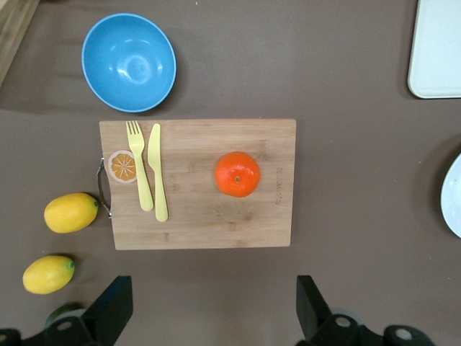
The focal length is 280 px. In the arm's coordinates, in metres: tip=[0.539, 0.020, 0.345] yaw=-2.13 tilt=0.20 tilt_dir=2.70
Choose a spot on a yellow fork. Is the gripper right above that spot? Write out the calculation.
Yellow fork: at (133, 130)
Going straight down, the gripper lands at: (221, 163)
Error right in the image ≈ -0.144 m
Error up in the image ≈ 0.051 m
Image right, in the arm's axes = (cos(yaw), sin(yaw)) = (cos(-2.13), sin(-2.13)) = (-0.531, -0.848)
Image up, in the arm's axes = (-sin(yaw), cos(yaw)) = (0.848, -0.531)
Move = error right × image right + error up × image up = -0.144 × (-0.531, -0.848) + 0.051 × (0.848, -0.531) = (0.120, 0.095) m
New position = tip + move = (0.539, 0.020) + (0.120, 0.095) = (0.659, 0.115) m
Distance to move = √(0.120² + 0.095²) = 0.153 m
Lined up (within 0.02 m)? 0.153 ≥ 0.02, so no
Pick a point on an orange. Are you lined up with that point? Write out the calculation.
Orange: at (238, 173)
Going straight down, the gripper lands at: (221, 163)
Error right in the image ≈ 0.025 m
Error up in the image ≈ -0.012 m
Image right, in the arm's axes = (cos(yaw), sin(yaw)) = (cos(-2.13), sin(-2.13)) = (-0.531, -0.848)
Image up, in the arm's axes = (-sin(yaw), cos(yaw)) = (0.848, -0.531)
Move = error right × image right + error up × image up = 0.025 × (-0.531, -0.848) + (-0.012) × (0.848, -0.531) = (-0.023, -0.015) m
New position = tip + move = (0.539, 0.020) + (-0.023, -0.015) = (0.516, 0.005) m
Distance to move = √((-0.023)² + (-0.015)²) = 0.027 m
Lined up (within 0.02 m)? 0.027 ≥ 0.02, so no
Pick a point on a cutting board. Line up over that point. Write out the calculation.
Cutting board: at (209, 219)
Going straight down, the gripper lands at: (221, 163)
Error right in the image ≈ -0.027 m
Error up in the image ≈ -0.114 m
Image right, in the arm's axes = (cos(yaw), sin(yaw)) = (cos(-2.13), sin(-2.13)) = (-0.531, -0.848)
Image up, in the arm's axes = (-sin(yaw), cos(yaw)) = (0.848, -0.531)
Move = error right × image right + error up × image up = -0.027 × (-0.531, -0.848) + (-0.114) × (0.848, -0.531) = (-0.082, 0.083) m
New position = tip + move = (0.539, 0.020) + (-0.082, 0.083) = (0.457, 0.103) m
Distance to move = √((-0.082)² + 0.083²) = 0.117 m
Lined up to begin with (within 0.02 m)? 0.117 ≥ 0.02, so no
